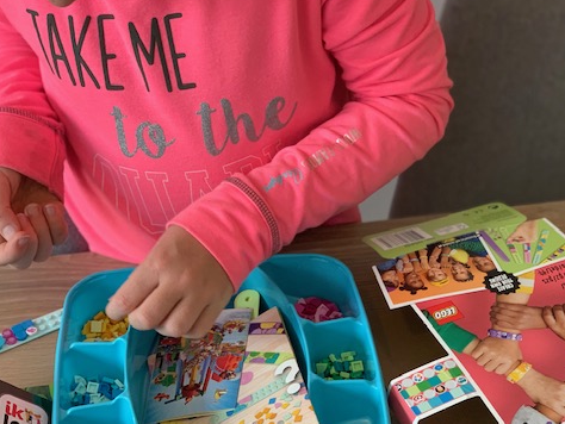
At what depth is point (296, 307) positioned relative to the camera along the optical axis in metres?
0.64

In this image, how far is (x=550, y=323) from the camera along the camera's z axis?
573 millimetres

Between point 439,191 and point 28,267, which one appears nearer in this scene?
point 28,267

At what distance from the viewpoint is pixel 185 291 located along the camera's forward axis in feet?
1.79

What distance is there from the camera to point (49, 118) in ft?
2.43

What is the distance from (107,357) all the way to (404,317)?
255 mm

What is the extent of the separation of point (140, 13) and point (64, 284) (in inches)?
10.7

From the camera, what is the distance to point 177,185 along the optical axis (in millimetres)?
740

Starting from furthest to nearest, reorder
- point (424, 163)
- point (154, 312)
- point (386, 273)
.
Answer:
point (424, 163), point (386, 273), point (154, 312)

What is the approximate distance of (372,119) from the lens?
66 centimetres

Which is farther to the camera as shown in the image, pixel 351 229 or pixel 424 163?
pixel 424 163

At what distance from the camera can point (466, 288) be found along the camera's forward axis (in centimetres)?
61

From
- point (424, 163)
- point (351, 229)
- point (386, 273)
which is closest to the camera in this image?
point (386, 273)

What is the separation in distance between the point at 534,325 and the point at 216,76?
13.7 inches

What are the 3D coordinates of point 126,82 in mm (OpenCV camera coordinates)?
(-143, -119, 675)

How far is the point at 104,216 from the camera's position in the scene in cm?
82

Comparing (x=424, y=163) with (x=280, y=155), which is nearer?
(x=280, y=155)

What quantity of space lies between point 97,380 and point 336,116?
0.32 m

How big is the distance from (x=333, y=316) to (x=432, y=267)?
97 millimetres

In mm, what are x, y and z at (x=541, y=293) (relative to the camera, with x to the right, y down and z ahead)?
(215, 68, 600)

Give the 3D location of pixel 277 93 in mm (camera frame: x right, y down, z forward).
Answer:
(-5, -111, 687)

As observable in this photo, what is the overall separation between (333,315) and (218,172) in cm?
20

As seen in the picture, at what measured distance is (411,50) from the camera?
2.10ft
